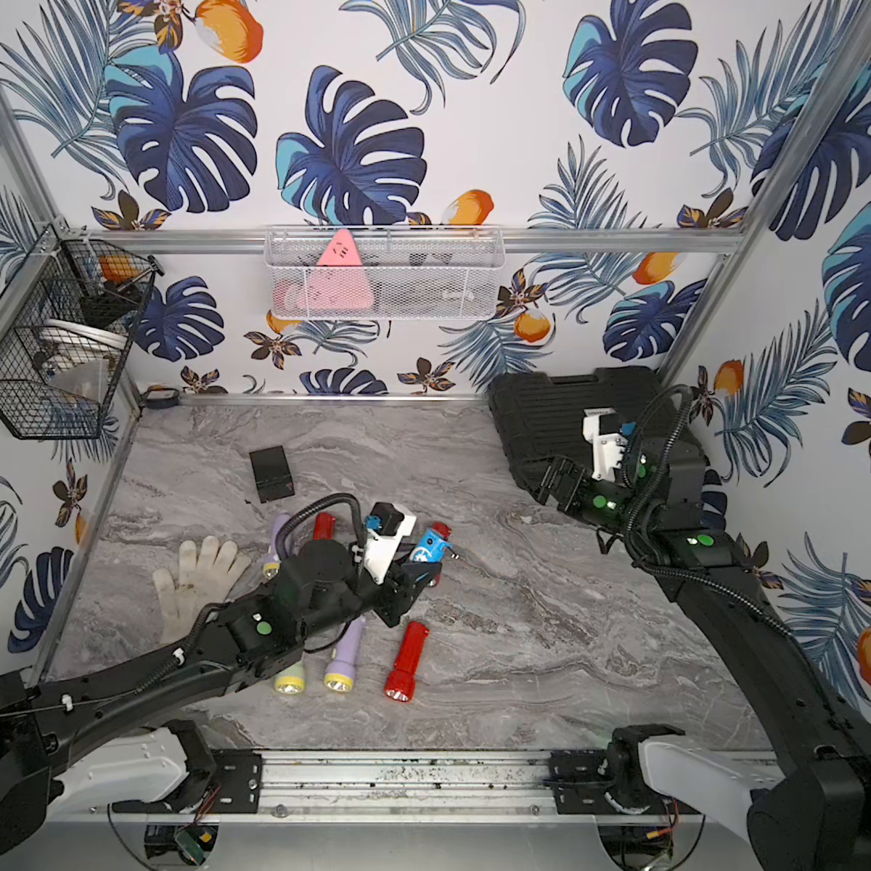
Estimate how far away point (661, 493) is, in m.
0.597
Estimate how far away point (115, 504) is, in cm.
107.3
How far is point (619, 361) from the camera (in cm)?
120.6
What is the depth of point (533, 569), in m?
0.980
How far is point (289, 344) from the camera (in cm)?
117.6
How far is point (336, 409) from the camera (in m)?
1.227
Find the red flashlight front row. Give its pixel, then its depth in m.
(400, 684), 0.813 m
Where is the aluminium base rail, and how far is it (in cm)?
(341, 787), 77.2 cm
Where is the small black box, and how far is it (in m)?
(270, 467), 1.074 m
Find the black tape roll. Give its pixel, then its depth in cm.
(156, 396), 124.7 cm
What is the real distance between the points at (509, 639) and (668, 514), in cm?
39.4
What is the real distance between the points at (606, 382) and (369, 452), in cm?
54.0
